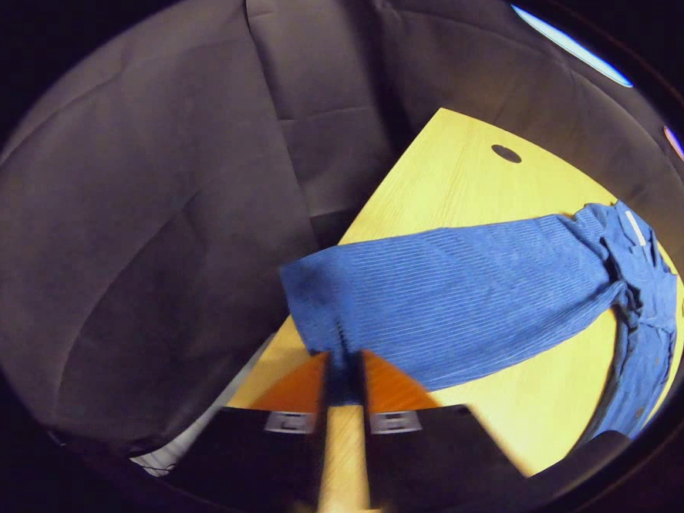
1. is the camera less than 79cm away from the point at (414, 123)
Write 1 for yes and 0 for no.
1
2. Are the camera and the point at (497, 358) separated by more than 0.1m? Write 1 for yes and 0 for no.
1
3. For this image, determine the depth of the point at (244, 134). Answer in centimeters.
About 40.0cm.
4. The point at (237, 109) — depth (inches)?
Roughly 13.7in.
